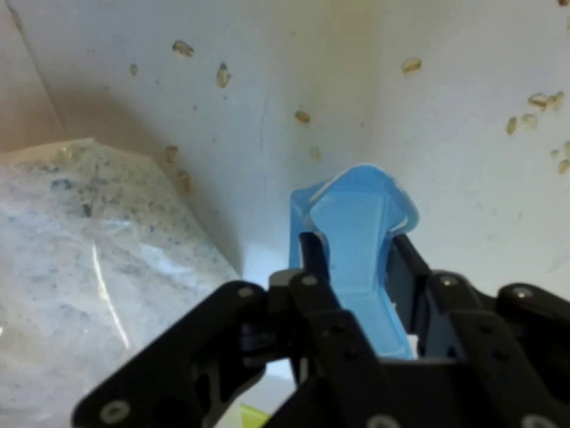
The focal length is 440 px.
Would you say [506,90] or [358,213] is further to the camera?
[506,90]

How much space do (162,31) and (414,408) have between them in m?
0.178

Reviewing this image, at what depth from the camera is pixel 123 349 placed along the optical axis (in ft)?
0.728

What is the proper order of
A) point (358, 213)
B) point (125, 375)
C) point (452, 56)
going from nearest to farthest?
point (125, 375) → point (358, 213) → point (452, 56)

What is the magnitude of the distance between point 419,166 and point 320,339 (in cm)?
15.7

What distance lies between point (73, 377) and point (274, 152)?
16.2 centimetres

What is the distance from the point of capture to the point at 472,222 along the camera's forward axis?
9.66 inches

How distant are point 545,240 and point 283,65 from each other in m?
0.181

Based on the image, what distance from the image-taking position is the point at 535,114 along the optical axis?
22.3 cm

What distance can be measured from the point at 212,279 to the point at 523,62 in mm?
183

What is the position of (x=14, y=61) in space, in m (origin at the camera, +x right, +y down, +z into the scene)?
(-0.120, -0.068, 0.190)

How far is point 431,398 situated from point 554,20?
0.199m

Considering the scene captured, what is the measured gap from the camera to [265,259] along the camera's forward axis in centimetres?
24.1

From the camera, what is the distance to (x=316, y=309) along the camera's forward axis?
109mm

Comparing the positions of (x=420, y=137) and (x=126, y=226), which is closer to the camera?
(x=126, y=226)

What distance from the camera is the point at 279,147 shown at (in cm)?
21.6

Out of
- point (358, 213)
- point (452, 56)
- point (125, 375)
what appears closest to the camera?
point (125, 375)

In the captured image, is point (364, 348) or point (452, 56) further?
point (452, 56)

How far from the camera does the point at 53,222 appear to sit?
18.5 cm

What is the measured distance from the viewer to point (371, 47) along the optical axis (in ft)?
0.663

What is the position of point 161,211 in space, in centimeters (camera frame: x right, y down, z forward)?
(-5.6, -0.1, 19.7)

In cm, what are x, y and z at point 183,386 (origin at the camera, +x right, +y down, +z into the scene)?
(-2.0, 3.5, 8.7)

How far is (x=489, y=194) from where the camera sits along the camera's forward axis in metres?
0.239
